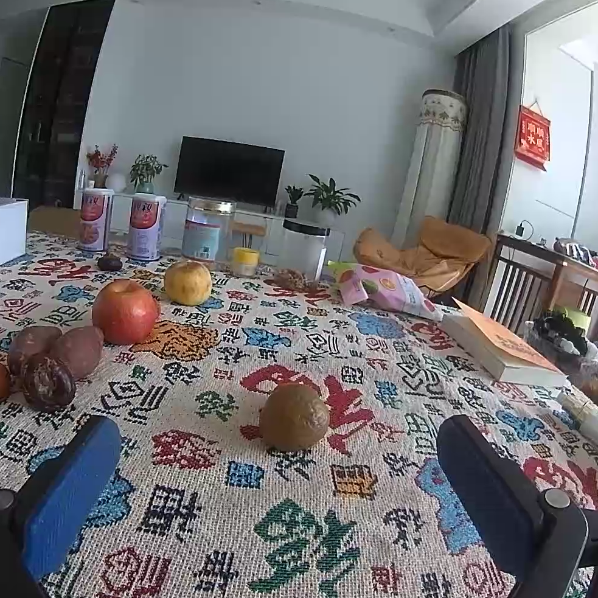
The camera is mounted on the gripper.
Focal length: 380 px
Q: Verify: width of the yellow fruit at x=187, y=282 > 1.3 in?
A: Yes.
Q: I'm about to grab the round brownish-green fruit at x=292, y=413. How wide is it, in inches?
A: ~1.9 in.
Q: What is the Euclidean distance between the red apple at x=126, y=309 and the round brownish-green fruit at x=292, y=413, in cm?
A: ~19.1 cm.
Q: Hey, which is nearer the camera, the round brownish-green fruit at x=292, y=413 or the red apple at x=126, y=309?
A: The round brownish-green fruit.
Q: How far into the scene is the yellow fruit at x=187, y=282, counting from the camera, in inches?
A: ~18.5 in.
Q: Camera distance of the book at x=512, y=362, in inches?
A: ~17.0 in.
